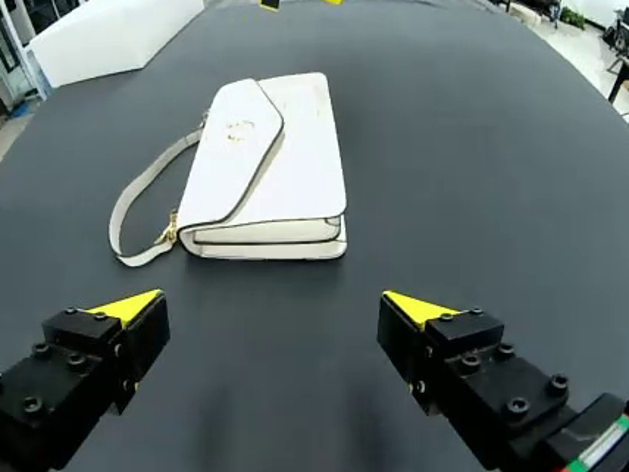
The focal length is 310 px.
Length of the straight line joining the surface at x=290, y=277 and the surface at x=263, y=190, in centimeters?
7.6 centimeters
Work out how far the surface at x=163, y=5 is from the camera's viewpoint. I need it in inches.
19.1 inches
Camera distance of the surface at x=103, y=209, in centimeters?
29.7 centimeters
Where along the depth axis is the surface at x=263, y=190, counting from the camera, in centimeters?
23.7 centimeters
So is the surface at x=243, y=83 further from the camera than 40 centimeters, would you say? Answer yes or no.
No
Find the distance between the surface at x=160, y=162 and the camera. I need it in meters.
0.327 meters
